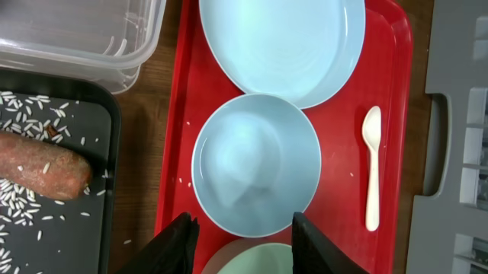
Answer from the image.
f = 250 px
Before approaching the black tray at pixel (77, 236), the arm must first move 0.132 m to the left and 0.084 m down.
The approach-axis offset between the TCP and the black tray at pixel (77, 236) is 0.069 m.
